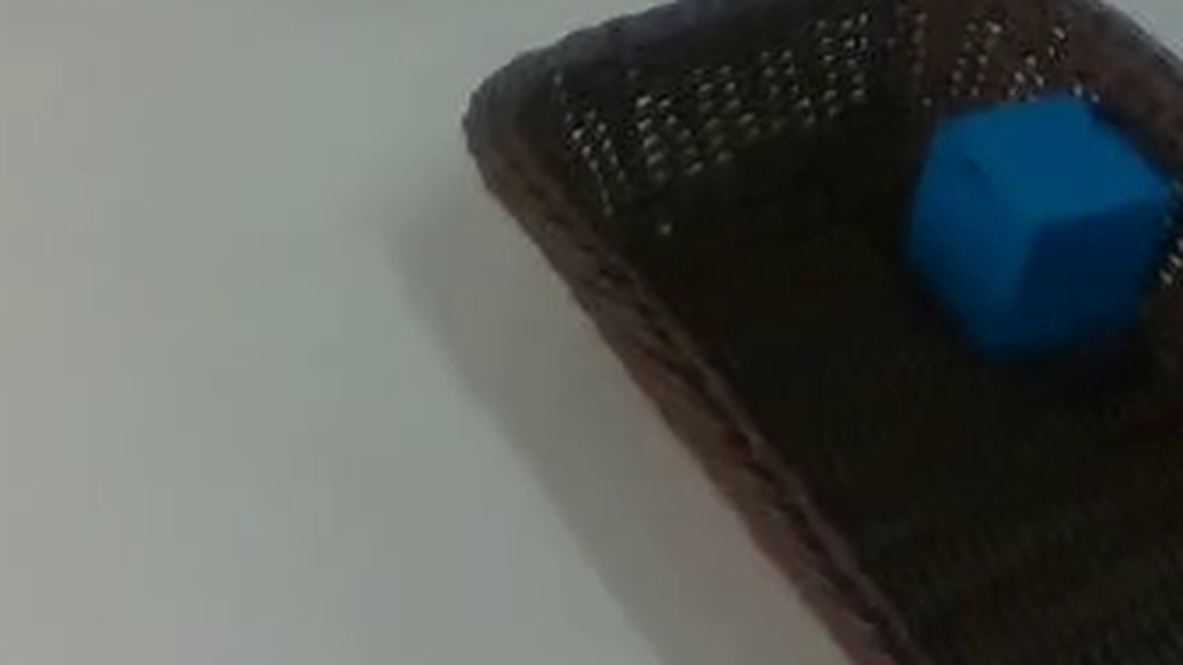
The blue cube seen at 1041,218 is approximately 8.1 cm in width.
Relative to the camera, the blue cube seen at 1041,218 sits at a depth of 57.5 cm.
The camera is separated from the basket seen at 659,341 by 54.1 cm.
